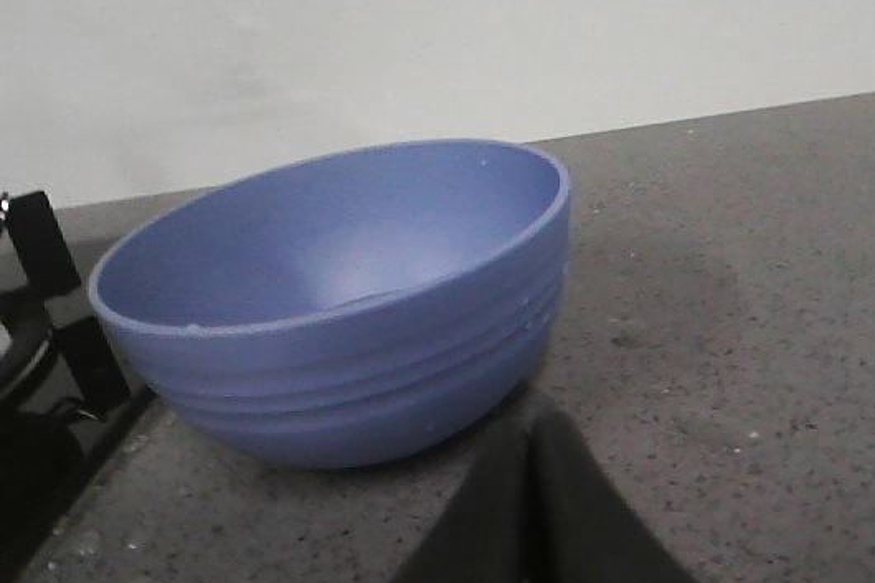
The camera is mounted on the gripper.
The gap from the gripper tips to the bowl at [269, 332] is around 0.096 m.
